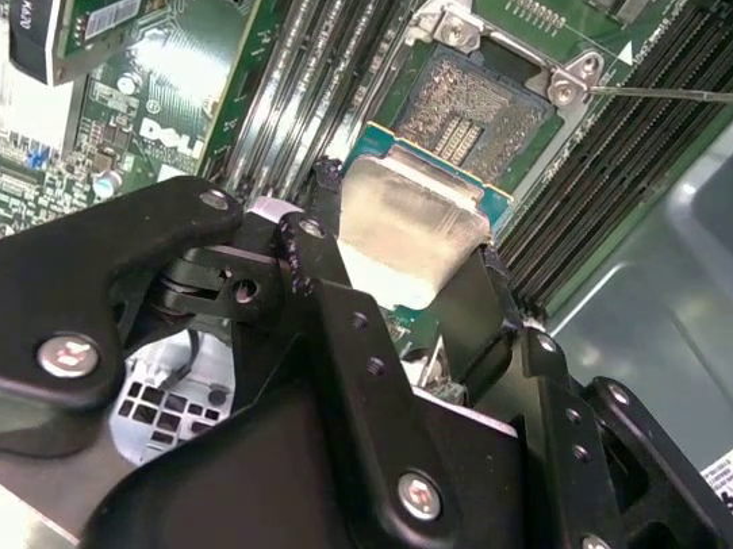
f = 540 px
Query: How far would I have to move to get from the point at (720, 376) to the socket located at (474, 118) in a straight line?
Result: I'd say 12.2cm.
Query: i need the depth for the socket located at (474, 118)
Result: Close to 20.1cm.
Query: Where along the depth axis is the point at (528, 507), counting from the camera?
Result: I'd say 7.8cm.
